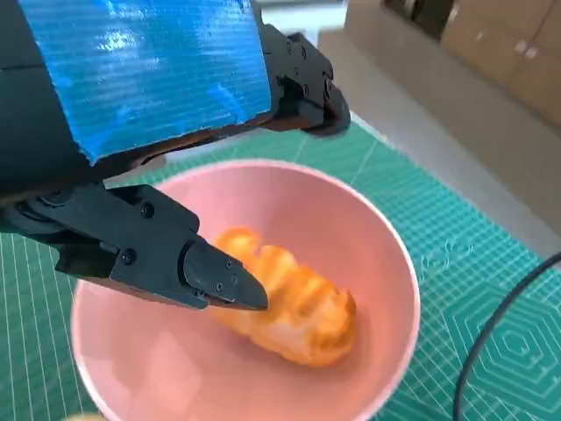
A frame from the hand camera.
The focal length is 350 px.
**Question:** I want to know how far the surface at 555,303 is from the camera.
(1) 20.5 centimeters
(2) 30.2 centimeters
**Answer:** (2)

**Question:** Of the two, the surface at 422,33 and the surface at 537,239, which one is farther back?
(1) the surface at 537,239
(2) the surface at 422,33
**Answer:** (2)

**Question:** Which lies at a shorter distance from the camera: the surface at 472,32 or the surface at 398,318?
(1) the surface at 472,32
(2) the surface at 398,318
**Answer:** (2)

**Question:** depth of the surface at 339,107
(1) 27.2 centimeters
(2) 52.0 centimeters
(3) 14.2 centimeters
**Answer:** (3)

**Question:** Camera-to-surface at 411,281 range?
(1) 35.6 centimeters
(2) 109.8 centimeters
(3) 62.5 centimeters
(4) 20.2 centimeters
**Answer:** (4)

